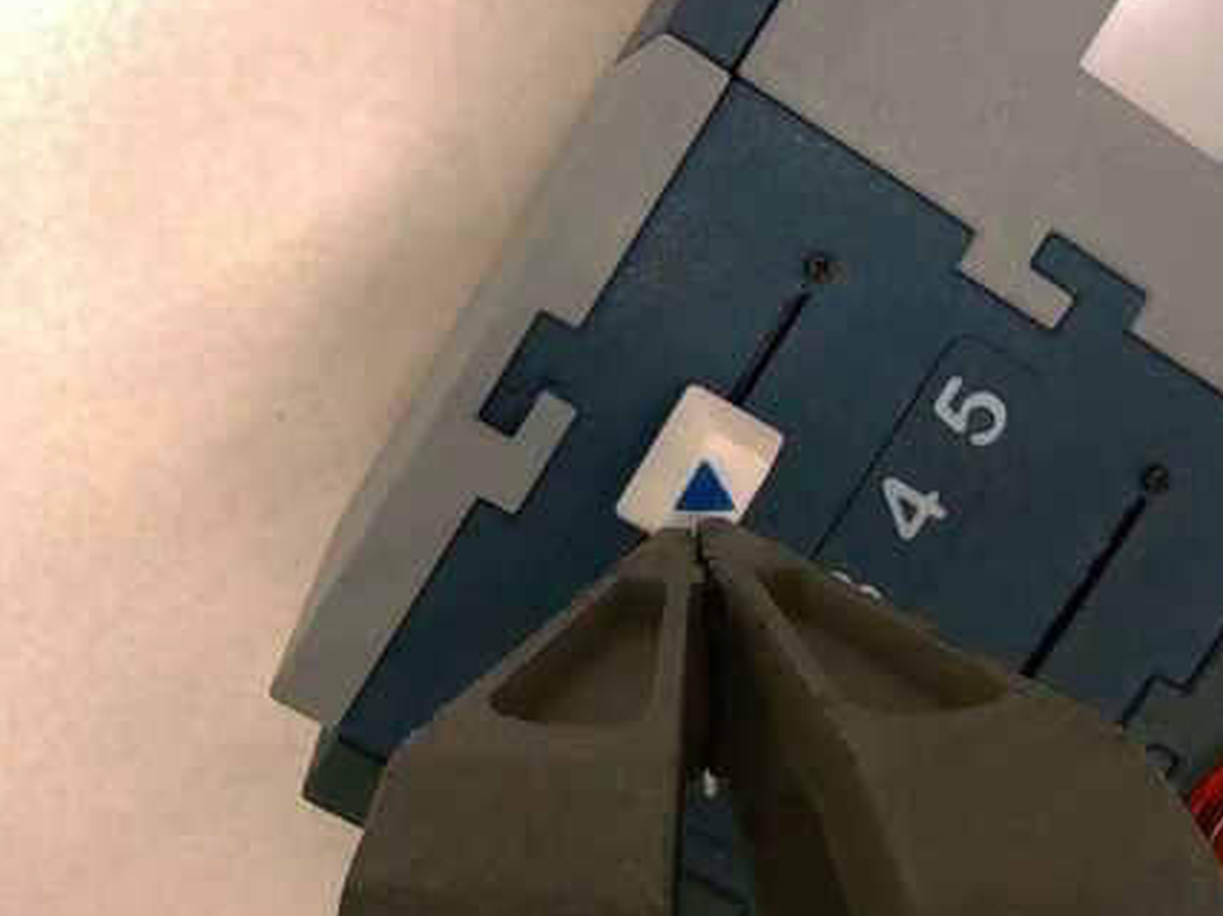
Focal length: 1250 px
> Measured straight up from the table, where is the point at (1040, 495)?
3.4 in.
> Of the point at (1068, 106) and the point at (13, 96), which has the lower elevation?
The point at (13, 96).
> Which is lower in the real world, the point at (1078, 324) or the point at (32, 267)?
The point at (32, 267).
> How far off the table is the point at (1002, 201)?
3.4 in.
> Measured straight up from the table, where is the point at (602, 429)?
3.4 in.
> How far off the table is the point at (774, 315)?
3.4 in.
